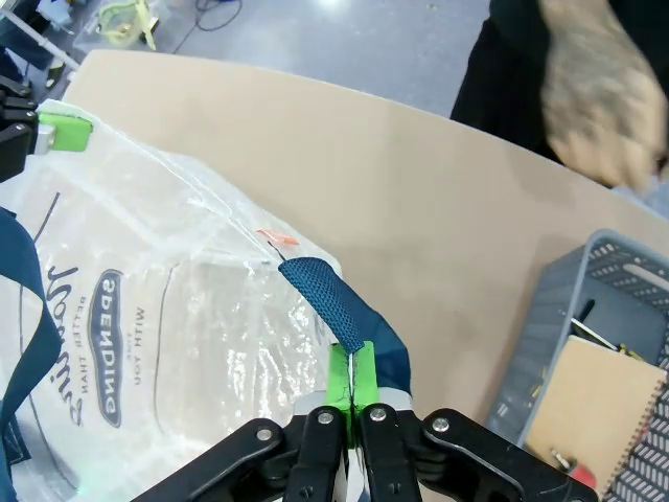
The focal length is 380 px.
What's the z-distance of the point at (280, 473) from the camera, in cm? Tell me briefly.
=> The distance between the lens and the point at (280, 473) is 9 cm.
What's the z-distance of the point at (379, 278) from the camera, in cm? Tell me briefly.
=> The distance between the lens and the point at (379, 278) is 37 cm.
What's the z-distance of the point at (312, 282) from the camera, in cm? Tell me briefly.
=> The distance between the lens and the point at (312, 282) is 14 cm.
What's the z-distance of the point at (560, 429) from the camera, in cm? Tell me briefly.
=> The distance between the lens and the point at (560, 429) is 27 cm.
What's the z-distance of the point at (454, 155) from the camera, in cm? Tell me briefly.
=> The distance between the lens and the point at (454, 155) is 36 cm.
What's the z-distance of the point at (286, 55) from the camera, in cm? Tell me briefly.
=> The distance between the lens and the point at (286, 55) is 92 cm.
